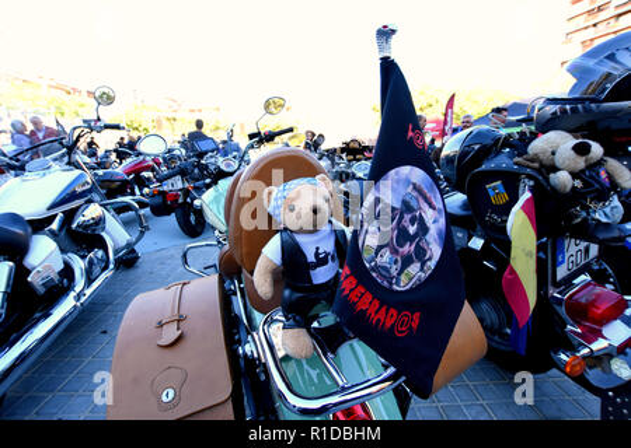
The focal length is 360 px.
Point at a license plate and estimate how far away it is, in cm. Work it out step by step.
Location: (574, 255)
Edge pixels: (557, 266), (595, 244)
Span in the image = √((595 − 557)² + (266 − 244)²) = 44 px
True span ≈ 17.9 cm
Distance from the camera = focal length × true span ÷ span in the image = 360 × 17.9 ÷ 44 = 146.5 cm
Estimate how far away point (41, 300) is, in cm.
186.6
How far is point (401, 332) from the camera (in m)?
0.809
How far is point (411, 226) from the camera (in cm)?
80.0
